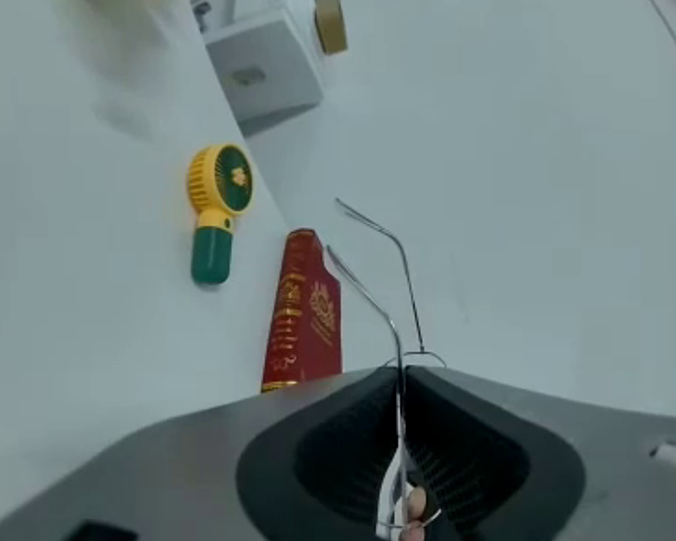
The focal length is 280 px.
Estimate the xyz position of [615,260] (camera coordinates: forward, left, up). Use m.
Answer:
(0.475, -0.666, -0.002)

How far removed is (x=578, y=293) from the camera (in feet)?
1.665

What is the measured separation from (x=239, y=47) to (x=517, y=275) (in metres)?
0.803

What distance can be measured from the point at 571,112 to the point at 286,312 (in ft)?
2.697

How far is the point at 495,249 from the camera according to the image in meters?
0.566

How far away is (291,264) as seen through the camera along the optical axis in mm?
456

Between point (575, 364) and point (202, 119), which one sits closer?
point (202, 119)

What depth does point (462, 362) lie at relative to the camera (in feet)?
1.942

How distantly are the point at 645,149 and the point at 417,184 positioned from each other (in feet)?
2.222

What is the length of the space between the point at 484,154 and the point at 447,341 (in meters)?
0.459

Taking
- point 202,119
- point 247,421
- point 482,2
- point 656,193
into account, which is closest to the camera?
point 247,421

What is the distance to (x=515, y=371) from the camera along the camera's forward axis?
55.6 centimetres

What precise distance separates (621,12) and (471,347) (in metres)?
1.248

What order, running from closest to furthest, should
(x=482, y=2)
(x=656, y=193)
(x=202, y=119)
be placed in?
(x=202, y=119)
(x=656, y=193)
(x=482, y=2)

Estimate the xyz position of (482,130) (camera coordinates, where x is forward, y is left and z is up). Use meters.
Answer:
(0.568, -0.348, 0.344)

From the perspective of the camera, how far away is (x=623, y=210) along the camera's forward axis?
1.514 ft

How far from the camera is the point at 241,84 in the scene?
2.049 ft

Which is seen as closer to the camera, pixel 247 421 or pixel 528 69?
pixel 247 421

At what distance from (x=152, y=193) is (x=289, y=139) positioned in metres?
0.583

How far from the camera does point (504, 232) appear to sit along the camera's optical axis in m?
0.559

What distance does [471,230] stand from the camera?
1.910 ft

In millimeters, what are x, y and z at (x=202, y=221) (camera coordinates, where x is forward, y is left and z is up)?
(271, 134, 45)

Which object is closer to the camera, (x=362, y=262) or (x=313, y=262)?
(x=313, y=262)
